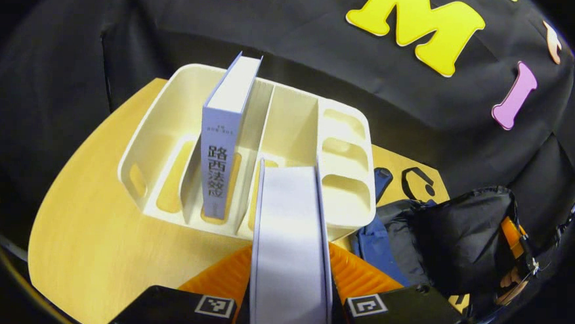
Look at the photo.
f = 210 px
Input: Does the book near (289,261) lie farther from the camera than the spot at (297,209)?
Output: no
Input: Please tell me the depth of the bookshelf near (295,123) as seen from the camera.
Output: 38.7 centimeters
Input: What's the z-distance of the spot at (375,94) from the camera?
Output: 49.6 centimeters
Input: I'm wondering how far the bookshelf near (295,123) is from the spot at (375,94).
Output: 27.5 centimeters
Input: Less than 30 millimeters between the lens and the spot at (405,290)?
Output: no
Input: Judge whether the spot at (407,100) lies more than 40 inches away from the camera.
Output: no
